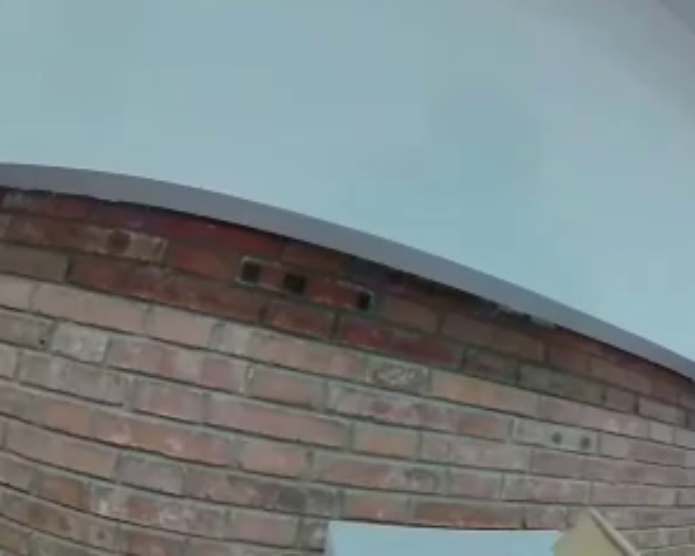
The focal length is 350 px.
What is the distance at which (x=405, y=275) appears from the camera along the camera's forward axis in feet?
2.199

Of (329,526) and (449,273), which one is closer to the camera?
(329,526)

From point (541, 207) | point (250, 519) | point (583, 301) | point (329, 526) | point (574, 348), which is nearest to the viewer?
point (329, 526)

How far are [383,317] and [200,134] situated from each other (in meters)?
0.410

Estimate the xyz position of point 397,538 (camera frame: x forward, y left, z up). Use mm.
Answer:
(427, -53, -378)

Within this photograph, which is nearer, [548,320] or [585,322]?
[585,322]

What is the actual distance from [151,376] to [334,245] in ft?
1.194

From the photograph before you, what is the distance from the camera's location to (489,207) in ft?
1.894

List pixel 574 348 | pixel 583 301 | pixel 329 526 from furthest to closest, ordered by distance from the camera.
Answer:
1. pixel 574 348
2. pixel 583 301
3. pixel 329 526

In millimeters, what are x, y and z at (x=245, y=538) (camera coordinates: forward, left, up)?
(490, 195, -399)

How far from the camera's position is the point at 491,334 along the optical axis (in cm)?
65.0

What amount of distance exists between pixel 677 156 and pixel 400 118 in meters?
0.824

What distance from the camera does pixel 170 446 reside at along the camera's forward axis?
537 millimetres

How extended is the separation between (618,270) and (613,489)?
517mm

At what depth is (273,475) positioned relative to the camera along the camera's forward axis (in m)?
0.530

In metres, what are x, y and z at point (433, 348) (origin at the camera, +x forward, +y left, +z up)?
(0.628, -0.152, -0.124)

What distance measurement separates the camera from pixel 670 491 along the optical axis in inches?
21.98

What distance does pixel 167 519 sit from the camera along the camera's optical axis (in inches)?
19.44

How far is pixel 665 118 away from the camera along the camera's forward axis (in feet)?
2.651

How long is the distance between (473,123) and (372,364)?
1.550ft

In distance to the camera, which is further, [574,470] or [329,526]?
[574,470]

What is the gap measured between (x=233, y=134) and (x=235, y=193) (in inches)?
4.06

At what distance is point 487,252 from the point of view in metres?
0.548
